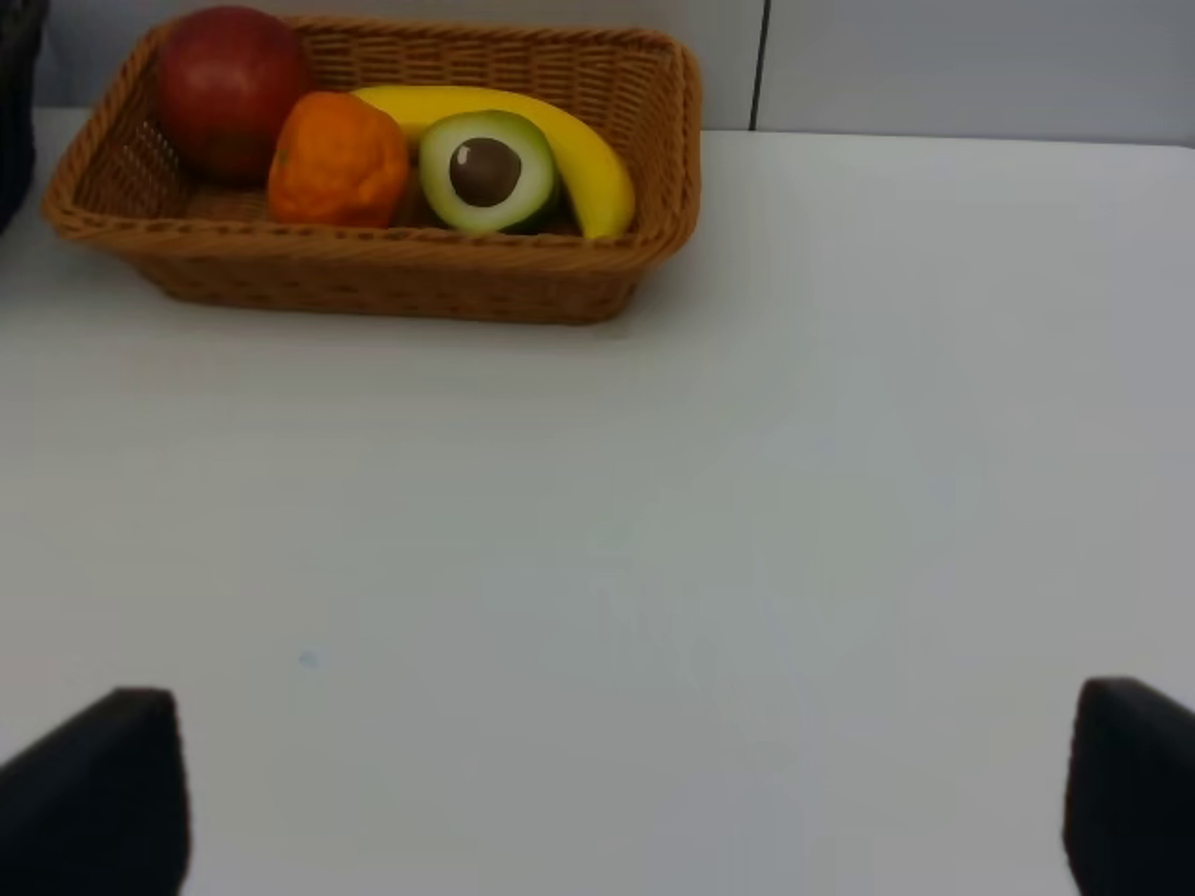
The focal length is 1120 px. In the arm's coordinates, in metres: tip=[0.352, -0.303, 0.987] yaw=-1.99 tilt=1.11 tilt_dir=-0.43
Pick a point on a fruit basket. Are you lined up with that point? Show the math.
Fruit basket: pixel (376, 280)
Spot straight below the gripper: below the picture
Error right in the picture ≈ -0.096 m
Error up in the picture ≈ 0.347 m
Picture right, in the arm's axes = (cos(yaw), sin(yaw)) = (cos(-1.99), sin(-1.99)) = (-0.407, -0.913)
Picture up, in the arm's axes = (-sin(yaw), cos(yaw)) = (0.913, -0.407)
Move = error right × picture right + error up × picture up = -0.096 × (-0.407, -0.913) + 0.347 × (0.913, -0.407) = (0.356, -0.054) m
Goal = tip + move = (0.352, -0.303) + (0.356, -0.054) = (0.708, -0.357) m
Distance to move = √(0.356² + (-0.054)²) = 0.360 m
Lined up (within 0.02 m)? 0.360 ≥ 0.02, so no
